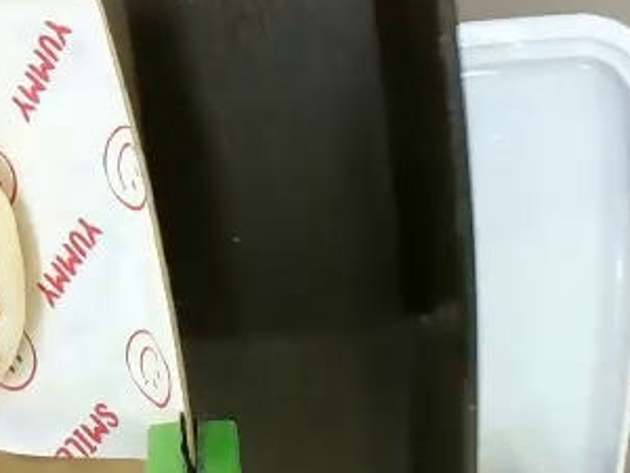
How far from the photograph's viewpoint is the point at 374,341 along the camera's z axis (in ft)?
0.56

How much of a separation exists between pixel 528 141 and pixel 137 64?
236 millimetres

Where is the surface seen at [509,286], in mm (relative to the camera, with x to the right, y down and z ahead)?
(99, 25, 376)

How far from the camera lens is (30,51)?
0.14 metres

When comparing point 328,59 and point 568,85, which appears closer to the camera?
point 328,59

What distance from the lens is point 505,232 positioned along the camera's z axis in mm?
368

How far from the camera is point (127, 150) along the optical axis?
5.70 inches

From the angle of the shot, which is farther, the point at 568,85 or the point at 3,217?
the point at 568,85

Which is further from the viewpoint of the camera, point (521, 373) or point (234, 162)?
point (521, 373)

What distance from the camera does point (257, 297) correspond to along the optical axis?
0.577 ft

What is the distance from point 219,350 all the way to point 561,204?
23.2cm

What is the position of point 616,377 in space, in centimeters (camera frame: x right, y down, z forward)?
(16.0, 7.2, 37.4)

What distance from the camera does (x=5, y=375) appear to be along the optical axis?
6.48 inches

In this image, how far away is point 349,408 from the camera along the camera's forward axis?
0.579 feet

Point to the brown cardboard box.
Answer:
[135,230]

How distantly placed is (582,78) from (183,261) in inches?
9.21

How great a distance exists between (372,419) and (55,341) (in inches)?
2.96

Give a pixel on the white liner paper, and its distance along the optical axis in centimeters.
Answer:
(53, 175), 14.8 centimeters

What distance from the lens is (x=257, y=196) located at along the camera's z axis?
0.17 m
